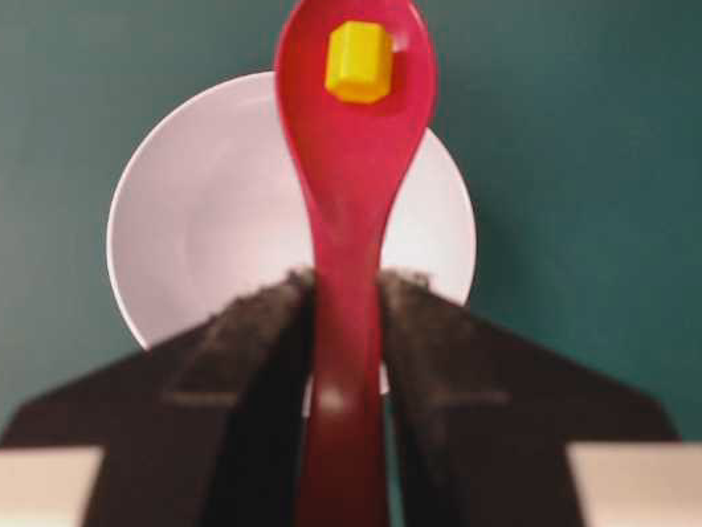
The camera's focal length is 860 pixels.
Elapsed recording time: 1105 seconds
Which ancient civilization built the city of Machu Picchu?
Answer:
Machu Picchu was built by the Inca civilization.
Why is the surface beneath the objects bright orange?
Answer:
It is dark green, not orange.
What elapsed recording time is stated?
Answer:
The stated elapsed recording time is 1105 seconds.
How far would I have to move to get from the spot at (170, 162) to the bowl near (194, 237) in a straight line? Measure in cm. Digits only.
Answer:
3.8
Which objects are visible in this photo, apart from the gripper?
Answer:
The photo shows a red spoon, a small yellow block and a white bowl.
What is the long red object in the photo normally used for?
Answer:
It is normally used for scooping, serving or eating food.
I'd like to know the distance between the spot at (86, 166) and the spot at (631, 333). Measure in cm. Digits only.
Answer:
28.5
